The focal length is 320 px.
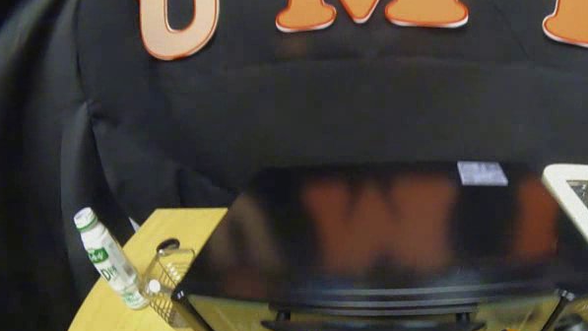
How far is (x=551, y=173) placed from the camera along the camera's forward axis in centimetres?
32.1

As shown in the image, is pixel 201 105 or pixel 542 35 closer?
pixel 542 35

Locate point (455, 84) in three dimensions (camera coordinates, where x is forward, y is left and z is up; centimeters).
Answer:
(53.1, -28.4, 18.4)

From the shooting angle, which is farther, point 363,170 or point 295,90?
point 295,90

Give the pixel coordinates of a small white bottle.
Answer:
(108, 258)

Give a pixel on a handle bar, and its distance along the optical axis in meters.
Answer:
[373,329], 0.159 meters

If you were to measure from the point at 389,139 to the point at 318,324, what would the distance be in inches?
20.19

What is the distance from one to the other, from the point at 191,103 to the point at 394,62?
458 mm

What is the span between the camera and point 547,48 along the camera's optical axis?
1.430ft

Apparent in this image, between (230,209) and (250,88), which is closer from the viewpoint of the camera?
(230,209)

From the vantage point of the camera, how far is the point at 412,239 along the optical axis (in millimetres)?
208

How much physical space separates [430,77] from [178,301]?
0.557m

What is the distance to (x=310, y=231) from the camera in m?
0.242

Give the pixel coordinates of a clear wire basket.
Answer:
(169, 286)

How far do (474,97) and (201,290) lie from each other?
0.571 metres

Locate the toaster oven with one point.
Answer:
[391,264]

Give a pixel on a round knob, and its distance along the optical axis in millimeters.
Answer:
[573, 329], 129 millimeters

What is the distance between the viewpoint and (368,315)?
16.1 cm

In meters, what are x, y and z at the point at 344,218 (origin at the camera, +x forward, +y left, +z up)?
(0.251, -0.039, -0.048)

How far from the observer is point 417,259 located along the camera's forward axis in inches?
7.39

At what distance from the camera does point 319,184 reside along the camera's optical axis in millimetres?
314

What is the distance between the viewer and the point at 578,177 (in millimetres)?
297
